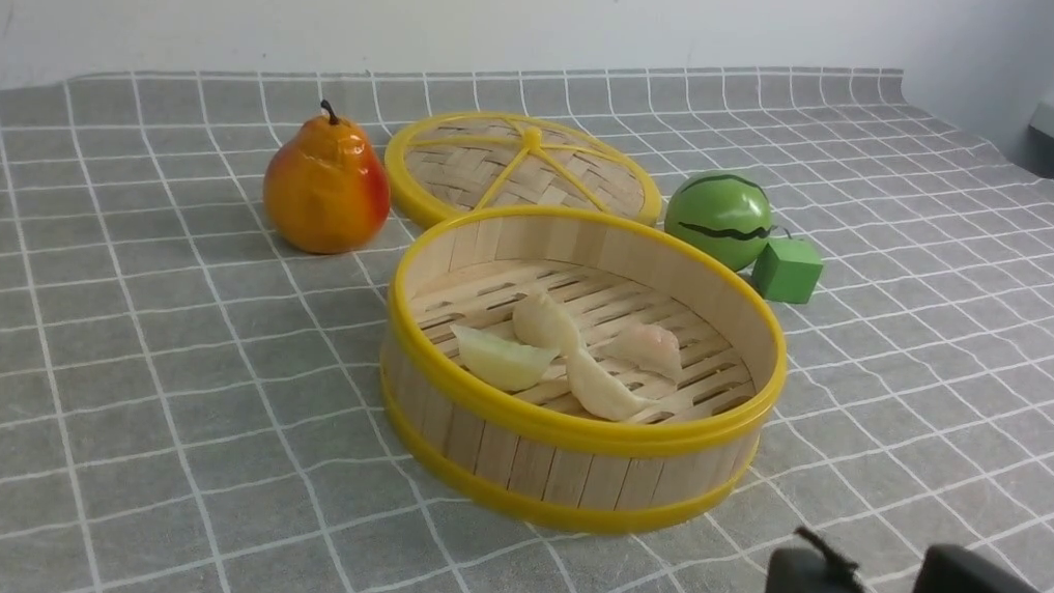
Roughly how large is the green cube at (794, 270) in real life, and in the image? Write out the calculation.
Actual span ≈ 5.0 cm
Edge pixels: (754, 265), (820, 274)
Span in the image = √((820 - 754)² + (274 - 265)²) = 67 px
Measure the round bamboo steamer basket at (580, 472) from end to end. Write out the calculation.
Actual span ≈ 20.0 cm
Edge pixels: (389, 302), (758, 435)
Span in the image = √((758 - 389)² + (435 - 302)²) = 392 px
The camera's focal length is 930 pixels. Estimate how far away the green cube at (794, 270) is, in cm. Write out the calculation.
Distance = focal length × actual span / span in the image = 930 × 5.0 / 67 = 69.4 cm
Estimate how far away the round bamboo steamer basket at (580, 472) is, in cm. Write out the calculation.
Distance = focal length × actual span / span in the image = 930 × 20.0 / 392 = 47.4 cm
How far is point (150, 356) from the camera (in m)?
0.519
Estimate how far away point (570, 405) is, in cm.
48.3
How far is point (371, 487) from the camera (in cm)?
47.2
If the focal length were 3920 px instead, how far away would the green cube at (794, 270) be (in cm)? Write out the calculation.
Distance = focal length × actual span / span in the image = 3920 × 5.0 / 67 = 292.5 cm
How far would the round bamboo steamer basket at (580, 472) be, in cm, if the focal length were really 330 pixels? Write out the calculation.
Distance = focal length × actual span / span in the image = 330 × 20.0 / 392 = 16.8 cm
